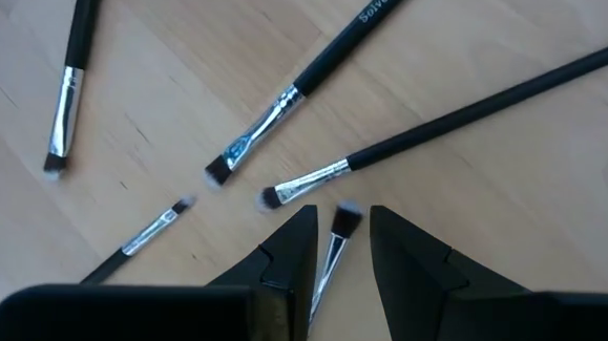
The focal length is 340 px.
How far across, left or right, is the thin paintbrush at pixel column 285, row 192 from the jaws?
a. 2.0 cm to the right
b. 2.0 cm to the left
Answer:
b
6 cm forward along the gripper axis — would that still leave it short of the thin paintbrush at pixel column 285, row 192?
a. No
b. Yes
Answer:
a
